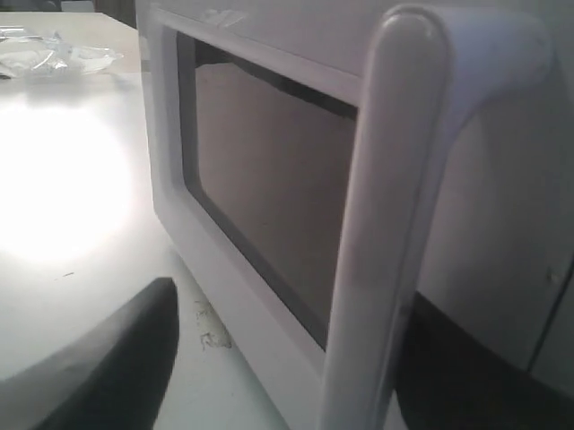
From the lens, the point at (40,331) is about 12.3 inches away.
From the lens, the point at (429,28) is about 3.0 inches away.
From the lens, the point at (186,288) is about 13.8 inches away.
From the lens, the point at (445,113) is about 3.1 inches away.
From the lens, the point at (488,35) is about 3.1 inches away.
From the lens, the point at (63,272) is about 14.5 inches away.
